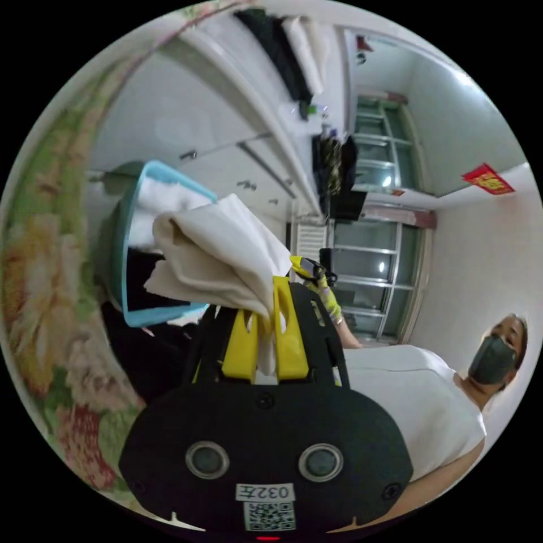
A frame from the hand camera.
Do you think pixel <198, 390> or pixel <175, 205> is closer to the camera?
pixel <198, 390>
Determine whether pixel <296, 347> is positioned at a distance of less than 30 millimeters from the camera. Write 1 for yes and 0 for no.
0
What distance separates pixel <198, 390> from pixel <175, 205>?
701 millimeters
Going by depth from the camera, is pixel <175, 189> the nearer one relative to pixel <150, 188>? Write 1 for yes and 0 for no.
0
Depth reading at pixel <251, 151>?
470 millimeters
How much distance separates the camera from pixel <313, 232>?
2285 millimeters
